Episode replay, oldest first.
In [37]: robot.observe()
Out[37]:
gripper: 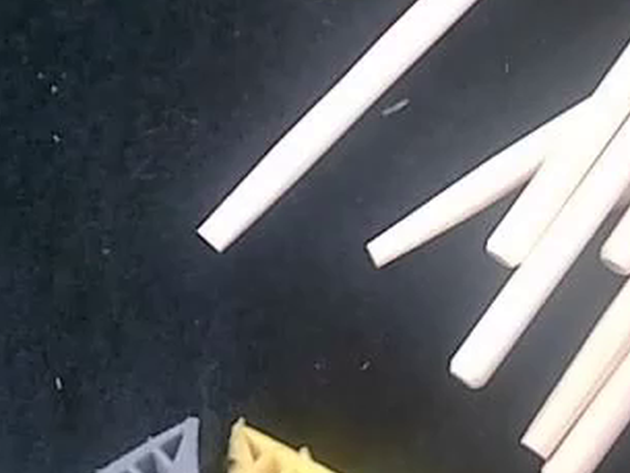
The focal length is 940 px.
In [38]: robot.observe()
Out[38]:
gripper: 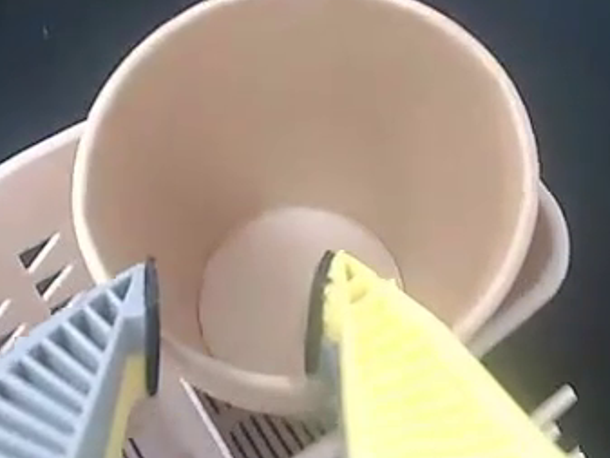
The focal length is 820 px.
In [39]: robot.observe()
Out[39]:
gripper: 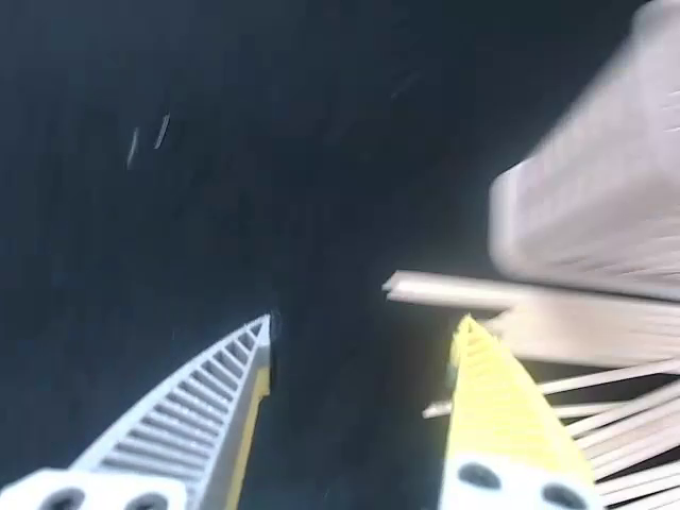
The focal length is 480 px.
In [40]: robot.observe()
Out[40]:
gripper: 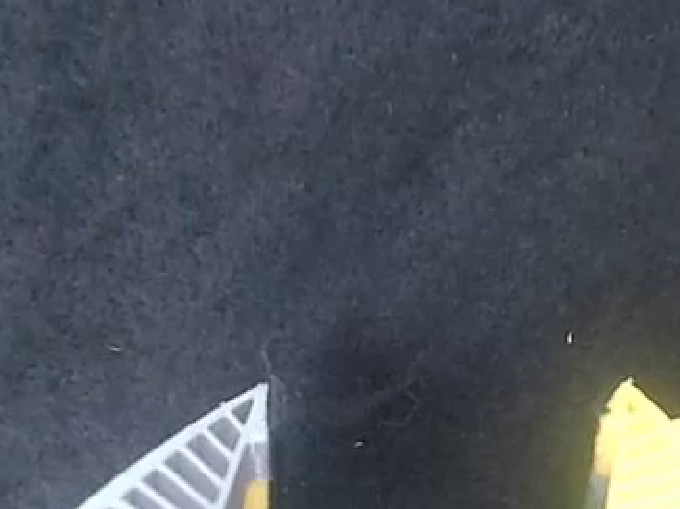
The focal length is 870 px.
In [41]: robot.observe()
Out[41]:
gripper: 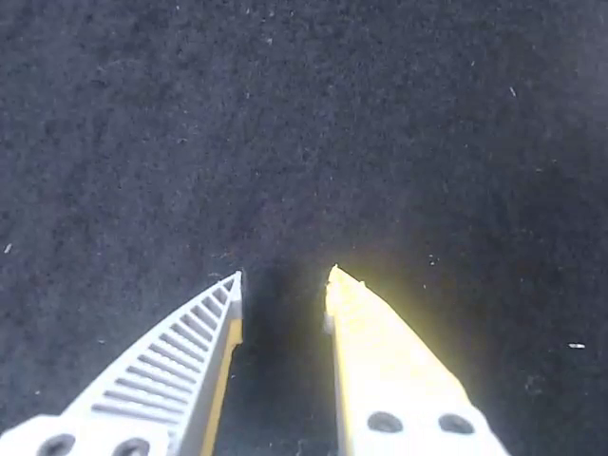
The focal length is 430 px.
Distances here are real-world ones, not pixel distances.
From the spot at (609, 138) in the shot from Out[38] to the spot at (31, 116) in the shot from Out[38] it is 251 mm.
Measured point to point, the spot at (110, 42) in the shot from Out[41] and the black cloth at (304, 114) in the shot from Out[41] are 65 mm apart.
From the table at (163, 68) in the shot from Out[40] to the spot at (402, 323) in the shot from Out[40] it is 51 mm.
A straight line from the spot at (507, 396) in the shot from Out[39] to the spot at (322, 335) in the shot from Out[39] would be 169 mm long.
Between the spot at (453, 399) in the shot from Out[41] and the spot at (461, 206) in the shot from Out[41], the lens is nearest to the spot at (453, 399) in the shot from Out[41].
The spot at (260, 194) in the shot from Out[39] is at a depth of 283 mm.
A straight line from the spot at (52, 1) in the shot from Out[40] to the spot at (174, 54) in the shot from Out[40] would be 19 mm long.
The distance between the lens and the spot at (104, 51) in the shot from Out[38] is 372 mm.
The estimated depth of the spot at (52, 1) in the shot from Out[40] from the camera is 130 mm.
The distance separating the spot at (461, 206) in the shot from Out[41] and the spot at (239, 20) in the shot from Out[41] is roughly 91 mm.
